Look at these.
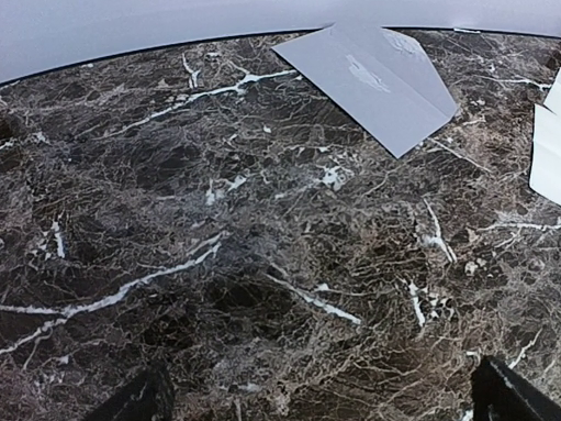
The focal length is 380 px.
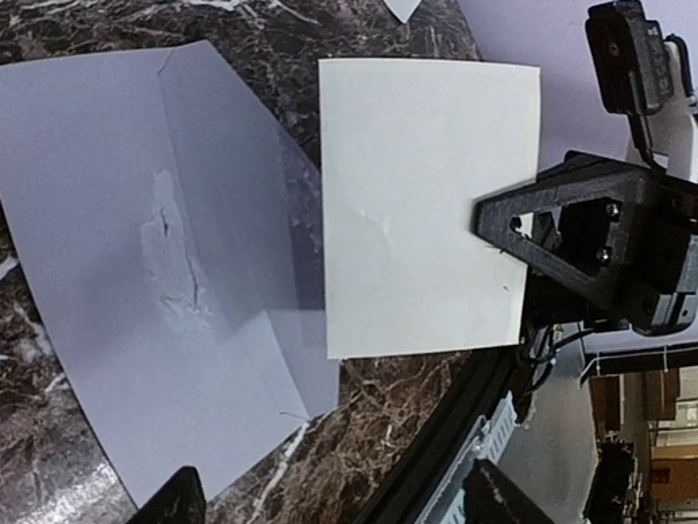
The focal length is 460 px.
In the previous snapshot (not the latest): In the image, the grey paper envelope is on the right.
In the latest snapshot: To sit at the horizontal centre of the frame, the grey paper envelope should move right.
